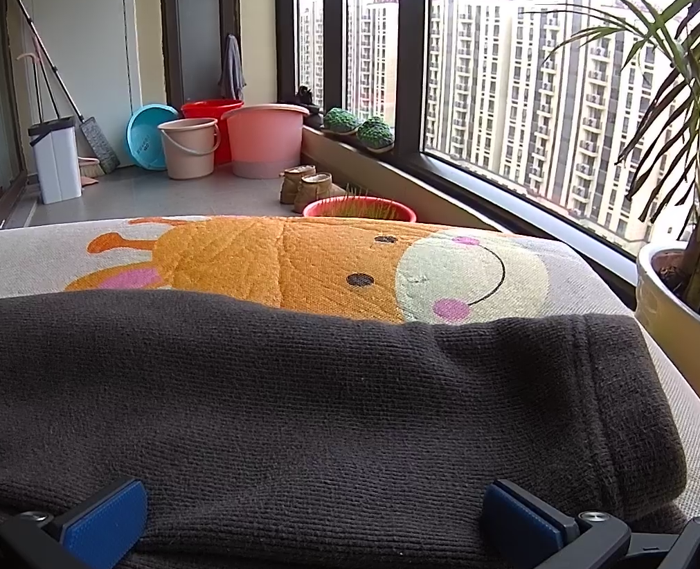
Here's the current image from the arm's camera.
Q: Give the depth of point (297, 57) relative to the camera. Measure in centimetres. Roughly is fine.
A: ~257 cm
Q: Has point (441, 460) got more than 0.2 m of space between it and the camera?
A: no
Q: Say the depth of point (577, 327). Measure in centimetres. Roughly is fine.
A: ~17 cm
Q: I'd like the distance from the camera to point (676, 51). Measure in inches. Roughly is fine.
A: ~20 in
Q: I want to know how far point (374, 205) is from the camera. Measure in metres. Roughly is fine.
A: ~1.59 m
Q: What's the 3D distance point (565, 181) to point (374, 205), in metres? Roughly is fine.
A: ~0.59 m
